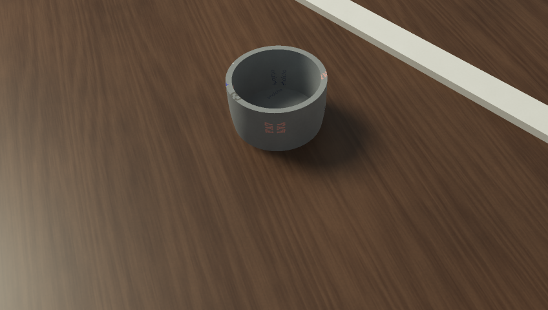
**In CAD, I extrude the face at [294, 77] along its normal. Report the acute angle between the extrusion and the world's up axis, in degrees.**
86

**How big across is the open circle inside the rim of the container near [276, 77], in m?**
0.037

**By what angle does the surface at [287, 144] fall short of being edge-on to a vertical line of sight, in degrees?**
8

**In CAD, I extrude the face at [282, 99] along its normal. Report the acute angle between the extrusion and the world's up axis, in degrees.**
0

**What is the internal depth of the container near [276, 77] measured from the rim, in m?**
0.021

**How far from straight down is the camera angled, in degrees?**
42

